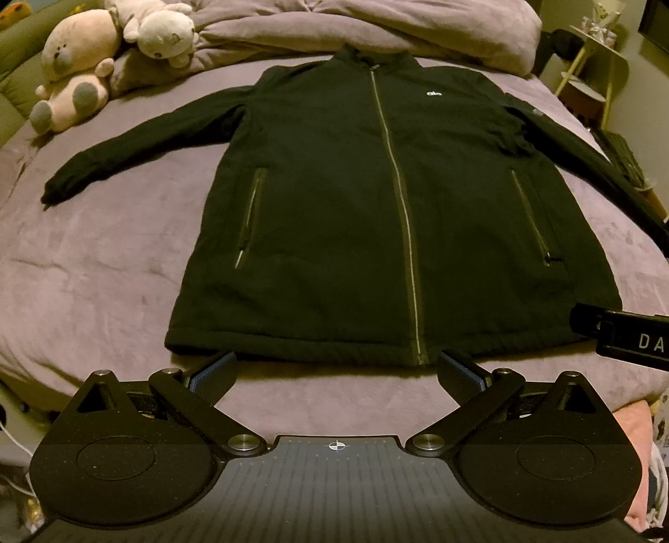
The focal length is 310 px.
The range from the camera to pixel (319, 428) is 24.2 centimetres.
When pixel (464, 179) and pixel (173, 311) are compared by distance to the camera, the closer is pixel (173, 311).
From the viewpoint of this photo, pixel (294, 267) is 30.2 centimetres away.
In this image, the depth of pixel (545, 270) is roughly 30.5 centimetres.
